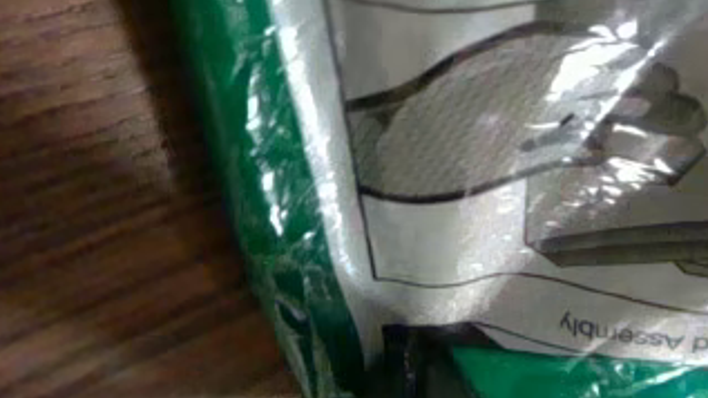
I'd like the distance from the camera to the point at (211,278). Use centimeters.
8 cm
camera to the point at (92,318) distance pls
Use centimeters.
7 cm
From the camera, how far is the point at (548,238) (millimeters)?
90 mm
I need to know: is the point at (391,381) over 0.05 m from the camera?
Yes
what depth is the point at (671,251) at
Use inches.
4 in
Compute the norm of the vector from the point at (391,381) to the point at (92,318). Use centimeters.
3 cm
